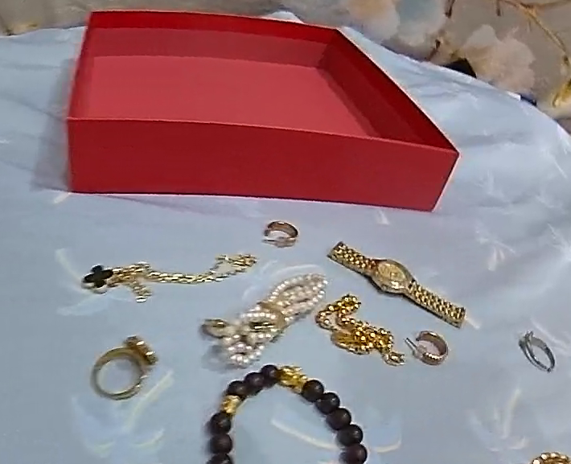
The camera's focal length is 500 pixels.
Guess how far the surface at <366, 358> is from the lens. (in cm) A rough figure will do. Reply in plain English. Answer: Roughly 21 centimeters.
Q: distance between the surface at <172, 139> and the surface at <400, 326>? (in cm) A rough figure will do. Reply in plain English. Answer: The distance is about 15 centimeters.
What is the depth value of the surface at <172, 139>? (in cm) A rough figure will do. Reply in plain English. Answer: Somewhere near 26 centimeters.
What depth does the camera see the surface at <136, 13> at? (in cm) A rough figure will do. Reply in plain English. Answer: The camera is 42 centimeters from the surface at <136, 13>.
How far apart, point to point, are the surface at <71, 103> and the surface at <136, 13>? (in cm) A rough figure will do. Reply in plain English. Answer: Approximately 21 centimeters.
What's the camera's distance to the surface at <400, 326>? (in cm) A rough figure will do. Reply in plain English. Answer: 23 centimeters, roughly.
